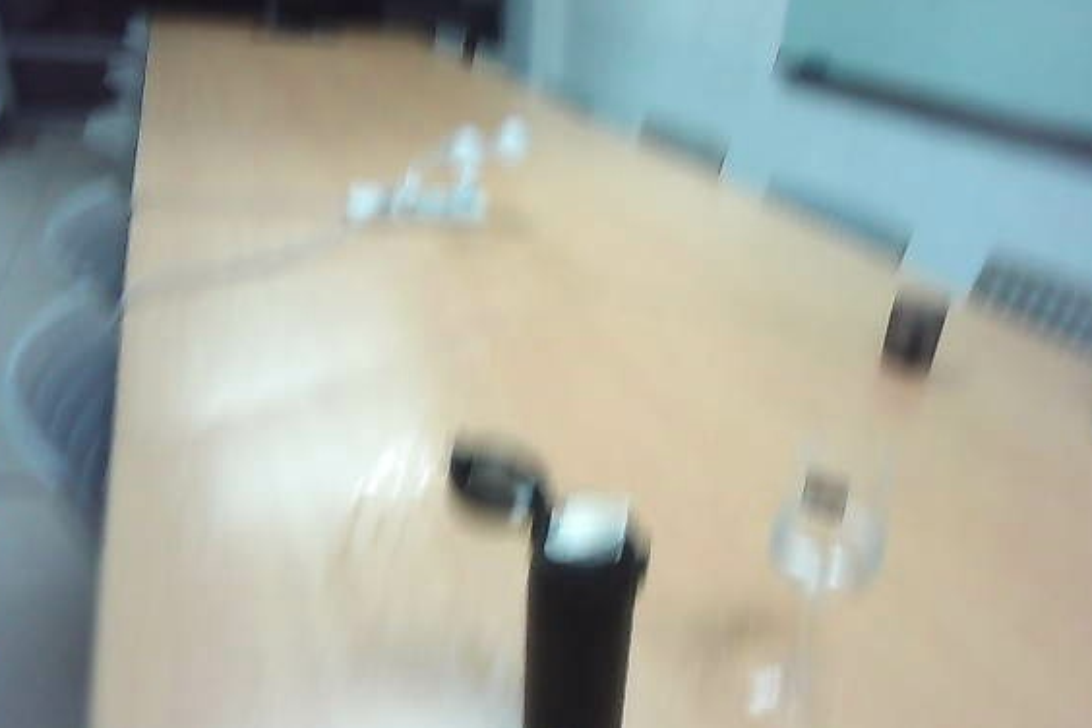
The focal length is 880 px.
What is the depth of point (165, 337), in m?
1.225
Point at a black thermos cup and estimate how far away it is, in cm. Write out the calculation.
Pixel: (587, 554)
Opposite edges: (527, 632), (628, 642)
Apparent span = sqrt((628 - 527)**2 + (642 - 632)**2) = 101 px
True span ~ 5.8 cm
Depth = focal length * true span / apparent span = 880 * 5.8 / 101 = 50.5 cm
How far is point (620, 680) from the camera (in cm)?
52.8
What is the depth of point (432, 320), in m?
1.340
